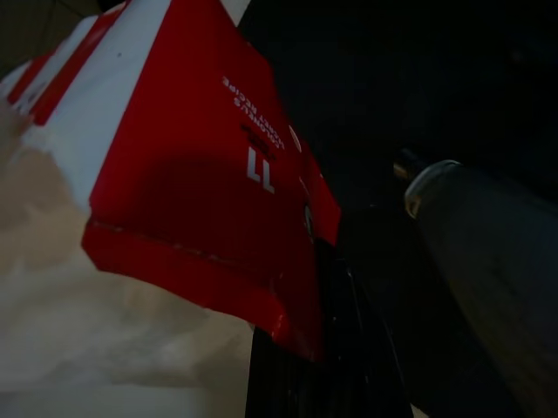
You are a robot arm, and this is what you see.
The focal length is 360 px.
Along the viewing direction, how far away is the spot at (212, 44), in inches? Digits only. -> 2.9
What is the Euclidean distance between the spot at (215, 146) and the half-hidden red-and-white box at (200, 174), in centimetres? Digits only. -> 0.8
